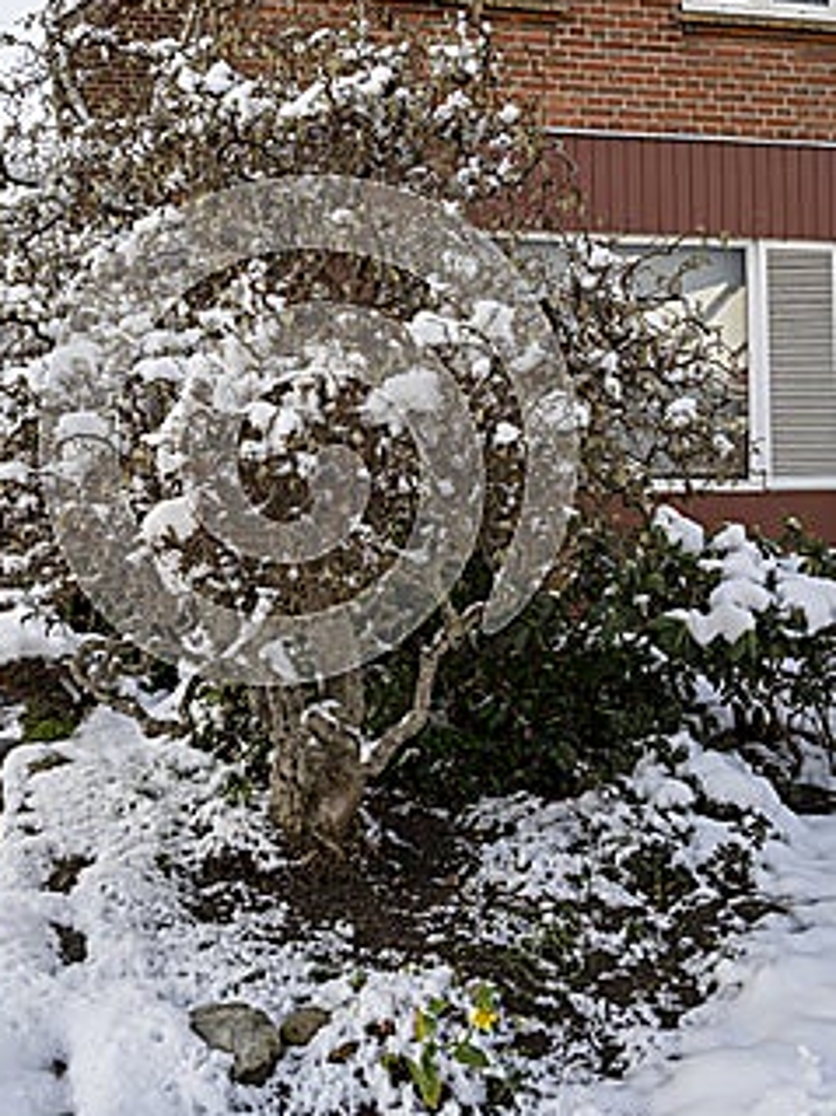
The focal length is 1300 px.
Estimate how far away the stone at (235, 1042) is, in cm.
312.3
